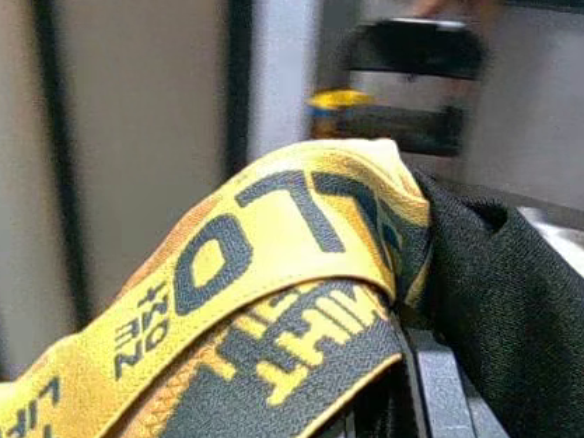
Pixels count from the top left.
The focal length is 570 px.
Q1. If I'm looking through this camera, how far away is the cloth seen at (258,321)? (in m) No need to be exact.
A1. About 0.08 m.

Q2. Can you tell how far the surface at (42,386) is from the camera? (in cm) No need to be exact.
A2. Approximately 10 cm.

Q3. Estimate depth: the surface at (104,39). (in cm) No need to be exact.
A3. The depth is 92 cm.

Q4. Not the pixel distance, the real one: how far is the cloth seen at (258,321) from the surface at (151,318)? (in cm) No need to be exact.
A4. Roughly 2 cm.

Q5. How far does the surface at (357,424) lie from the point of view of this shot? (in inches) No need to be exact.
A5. The surface at (357,424) sits about 3 in away.

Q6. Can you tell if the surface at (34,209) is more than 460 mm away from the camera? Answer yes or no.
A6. Yes.

